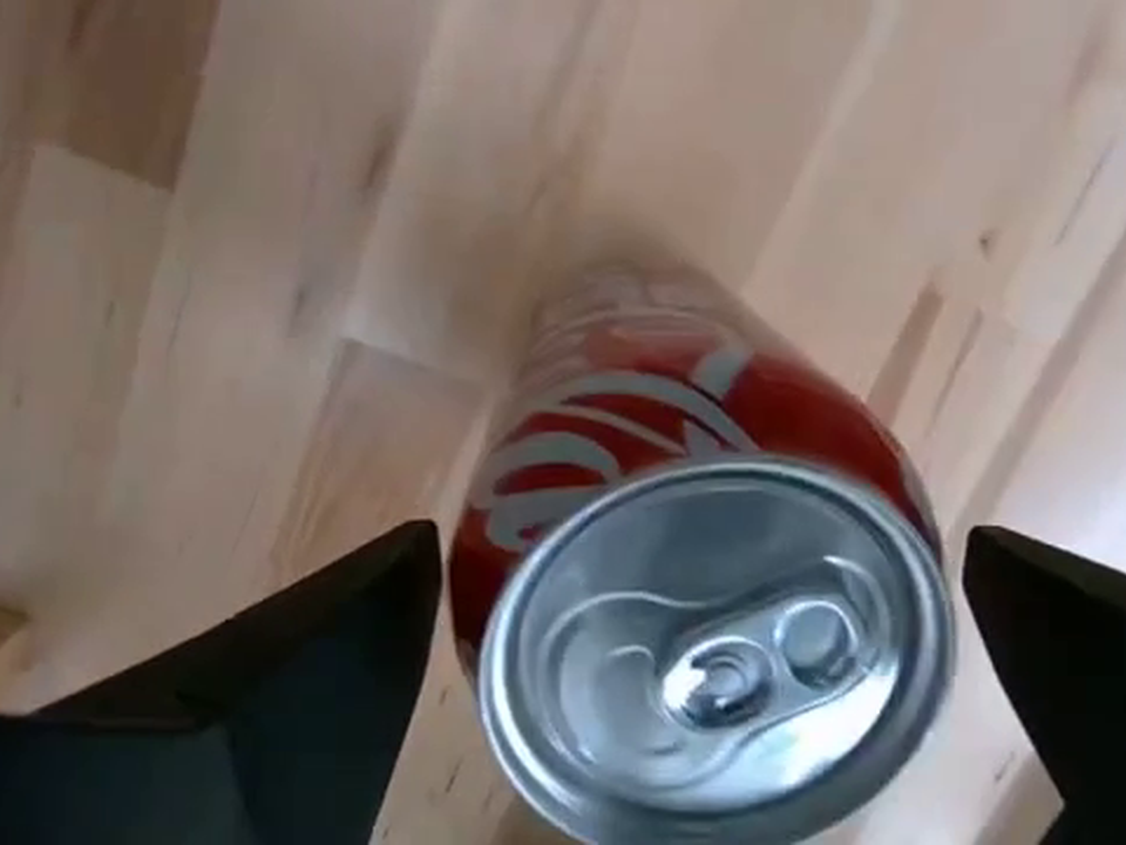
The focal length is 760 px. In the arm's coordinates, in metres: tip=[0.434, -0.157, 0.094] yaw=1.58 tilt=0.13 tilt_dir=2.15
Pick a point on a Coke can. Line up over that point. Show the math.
Coke can: pixel (707, 623)
Where the gripper would land: (723, 551)
Gap right in the picture: about -0.006 m
Gap up in the picture: about 0.001 m
Picture right, in the arm's axes = (cos(yaw), sin(yaw)) = (cos(1.58), sin(1.58)) = (-0.009, 1.000)
Picture up, in the arm's axes = (-sin(yaw), cos(yaw)) = (-1.000, -0.009)
Move = gap right * picture right + gap up * picture up = -0.006 * (-0.009, 1.000) + 0.001 * (-1.000, -0.009) = (-0.001, -0.006) m
New position = tip + move = (0.434, -0.157) + (-0.001, -0.006) = (0.433, -0.163) m
Distance to move = sqrt((-0.001)^2 + (-0.006)^2) = 0.006 m
Already lined up (within 0.02 m)? 0.006 < 0.02, so yes
